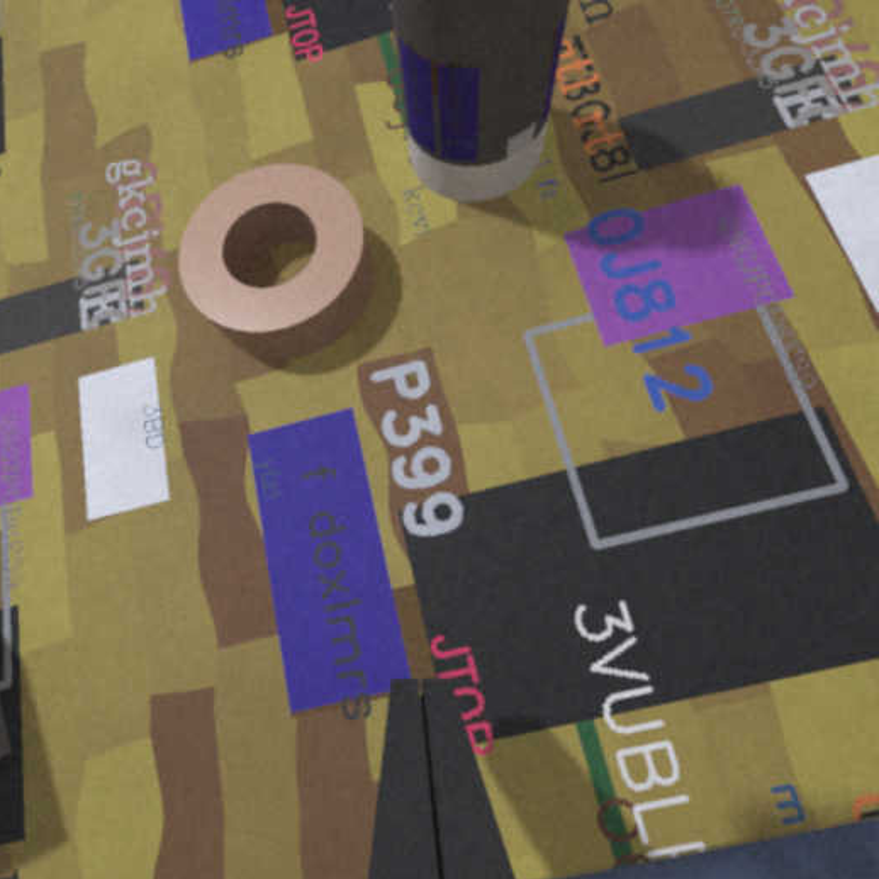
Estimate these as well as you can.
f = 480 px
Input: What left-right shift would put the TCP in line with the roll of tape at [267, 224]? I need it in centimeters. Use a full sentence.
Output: The lateral offset of the roll of tape at [267, 224] from the gripper fingertips is 4.7 cm to the left.
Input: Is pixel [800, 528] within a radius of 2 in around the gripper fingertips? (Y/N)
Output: N.
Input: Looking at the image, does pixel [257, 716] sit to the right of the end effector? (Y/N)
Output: N.
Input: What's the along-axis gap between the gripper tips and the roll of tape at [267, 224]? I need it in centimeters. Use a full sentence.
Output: The remaining forward travel before the fingers are even with the roll of tape at [267, 224] is 10.2 cm.
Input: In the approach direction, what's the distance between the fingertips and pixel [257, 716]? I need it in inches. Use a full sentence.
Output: For the fingertips to be even with pixel [257, 716], the arm must advance 1.3 in.
